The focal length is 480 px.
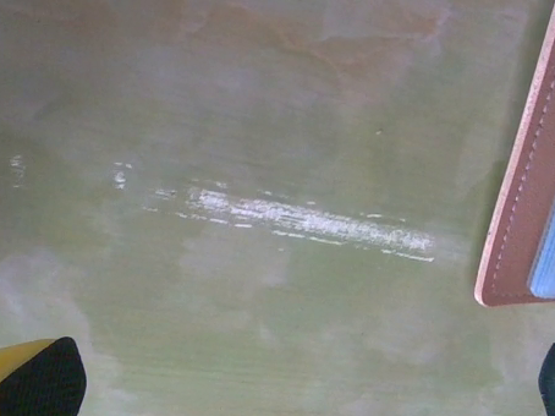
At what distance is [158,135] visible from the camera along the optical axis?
0.107 m

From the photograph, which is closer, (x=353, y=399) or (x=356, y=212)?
(x=356, y=212)

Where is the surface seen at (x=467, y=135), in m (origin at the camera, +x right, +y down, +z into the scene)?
(0.047, -0.018, 0.115)

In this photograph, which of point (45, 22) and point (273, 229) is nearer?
point (45, 22)

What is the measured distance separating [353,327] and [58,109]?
0.309 ft

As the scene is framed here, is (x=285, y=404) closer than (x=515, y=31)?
No

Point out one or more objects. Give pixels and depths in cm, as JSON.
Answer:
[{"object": "card holder", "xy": [551, 137], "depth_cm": 11.3}]

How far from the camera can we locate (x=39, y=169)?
0.107m

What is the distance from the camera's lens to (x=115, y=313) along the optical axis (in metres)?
0.126

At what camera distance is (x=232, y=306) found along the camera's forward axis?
0.425ft

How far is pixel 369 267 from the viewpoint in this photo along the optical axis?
5.09 inches

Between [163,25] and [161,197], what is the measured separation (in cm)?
3.8

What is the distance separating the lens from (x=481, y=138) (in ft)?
0.380

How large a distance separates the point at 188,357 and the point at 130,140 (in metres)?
0.063

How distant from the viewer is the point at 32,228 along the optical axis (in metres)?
0.113

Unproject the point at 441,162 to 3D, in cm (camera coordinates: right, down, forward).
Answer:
(4.1, -1.1, 11.8)

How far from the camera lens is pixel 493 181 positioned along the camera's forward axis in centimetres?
12.2
